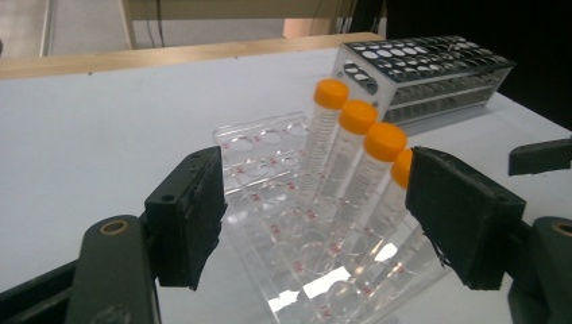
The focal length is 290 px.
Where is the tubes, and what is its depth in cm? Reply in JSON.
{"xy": [358, 118], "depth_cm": 16.1}
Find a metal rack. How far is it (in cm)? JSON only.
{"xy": [432, 74], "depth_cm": 33.8}
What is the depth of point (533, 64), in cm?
89.3
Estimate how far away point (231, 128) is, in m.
0.21
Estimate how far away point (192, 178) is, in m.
0.07
